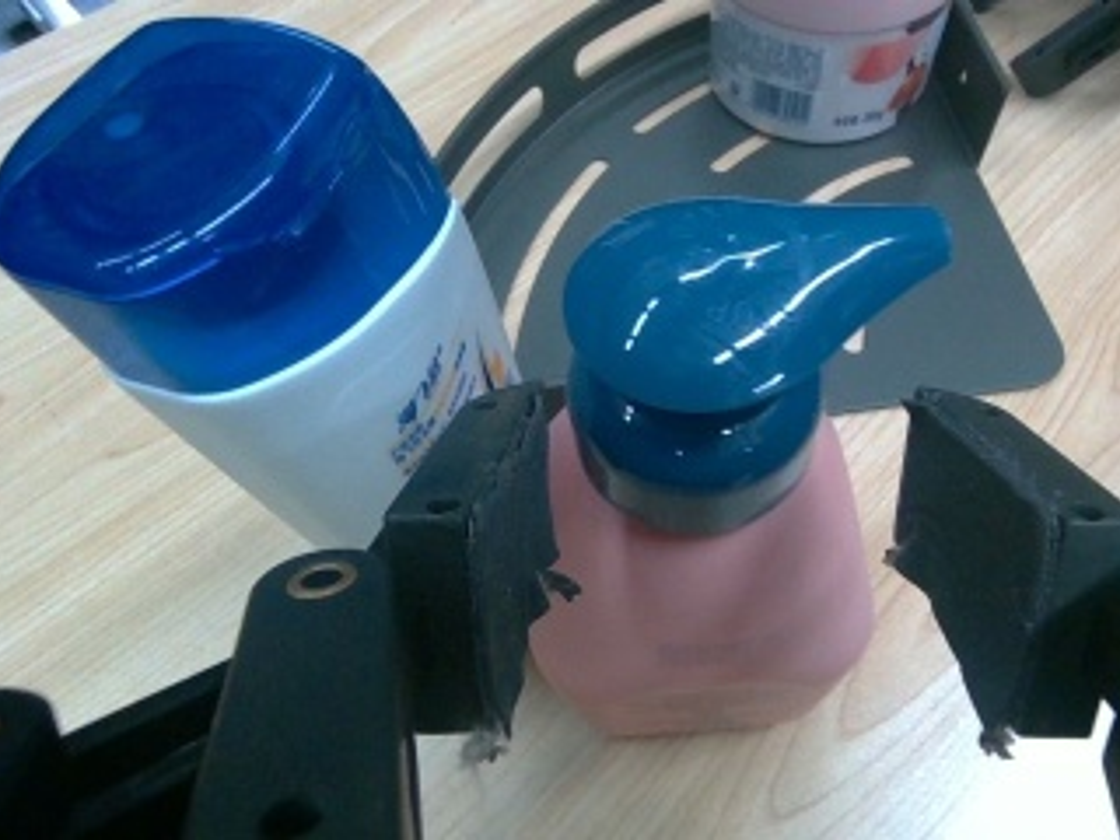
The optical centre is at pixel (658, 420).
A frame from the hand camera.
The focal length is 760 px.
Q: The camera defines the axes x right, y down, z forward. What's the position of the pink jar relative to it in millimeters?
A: [61, -131, 276]
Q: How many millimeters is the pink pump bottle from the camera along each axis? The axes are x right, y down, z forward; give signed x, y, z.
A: [7, 26, 122]
